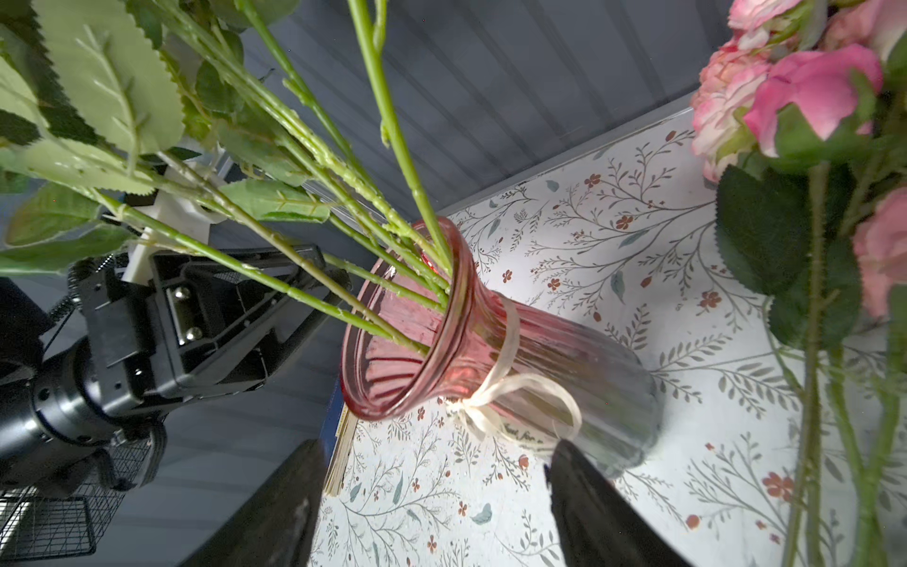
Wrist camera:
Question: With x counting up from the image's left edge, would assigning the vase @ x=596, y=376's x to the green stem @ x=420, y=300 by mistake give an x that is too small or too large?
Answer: Too large

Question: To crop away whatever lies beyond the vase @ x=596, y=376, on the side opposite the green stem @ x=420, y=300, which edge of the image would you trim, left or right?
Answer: Right

